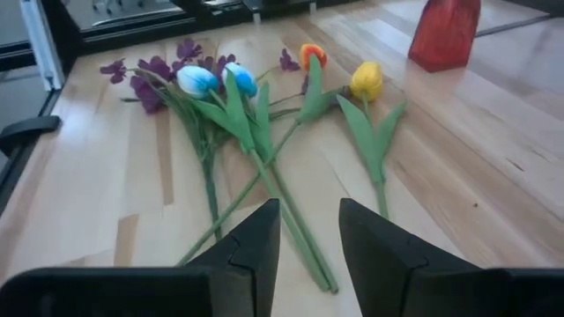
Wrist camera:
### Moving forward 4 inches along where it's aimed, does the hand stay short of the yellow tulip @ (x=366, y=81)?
Yes

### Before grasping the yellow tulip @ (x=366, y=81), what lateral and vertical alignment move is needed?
Shift it 2.9 inches right and 1.1 inches up.

